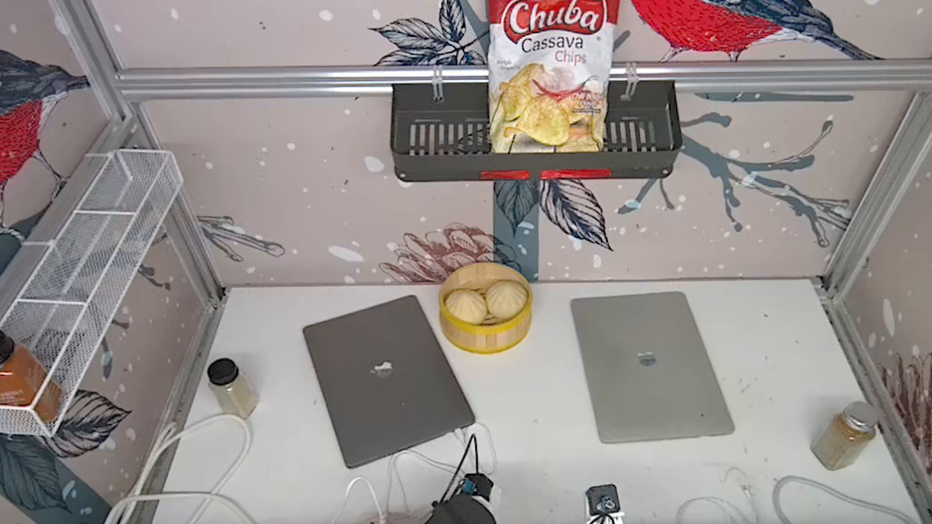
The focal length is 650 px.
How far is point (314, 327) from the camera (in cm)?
115.4
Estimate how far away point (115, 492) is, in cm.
96.1
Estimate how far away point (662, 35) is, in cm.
94.5
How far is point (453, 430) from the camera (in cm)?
102.5
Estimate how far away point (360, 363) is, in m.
1.110
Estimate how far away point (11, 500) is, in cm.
77.1
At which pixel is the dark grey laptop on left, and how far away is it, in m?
(388, 386), 1.080 m
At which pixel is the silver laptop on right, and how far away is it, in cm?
(648, 369), 109.1 cm
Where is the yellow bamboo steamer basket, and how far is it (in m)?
(486, 307), 1.131 m
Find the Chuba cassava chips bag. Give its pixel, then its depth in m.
(550, 24), 0.864 m
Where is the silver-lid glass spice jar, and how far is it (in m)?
(844, 437), 0.927 m
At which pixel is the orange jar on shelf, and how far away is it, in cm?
(30, 367), 64.7 cm
